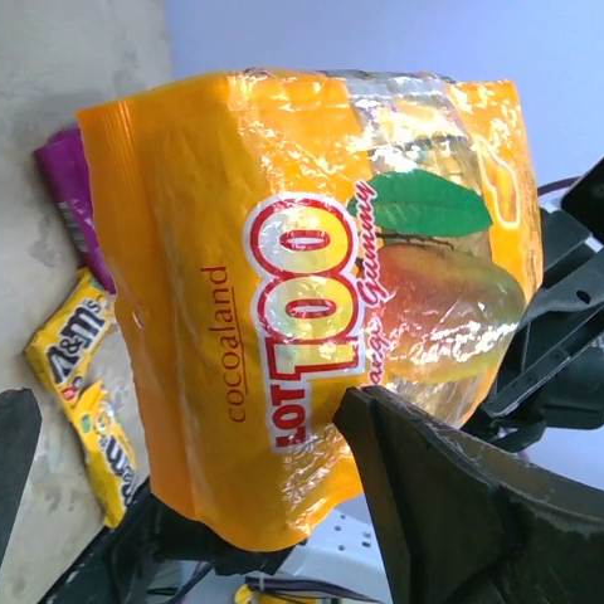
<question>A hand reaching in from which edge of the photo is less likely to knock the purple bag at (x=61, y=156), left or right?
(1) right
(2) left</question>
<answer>(1) right</answer>
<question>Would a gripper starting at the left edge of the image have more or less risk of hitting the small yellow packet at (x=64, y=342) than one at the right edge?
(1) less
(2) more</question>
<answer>(2) more</answer>
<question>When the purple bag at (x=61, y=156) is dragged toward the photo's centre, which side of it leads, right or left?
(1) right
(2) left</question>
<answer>(1) right</answer>
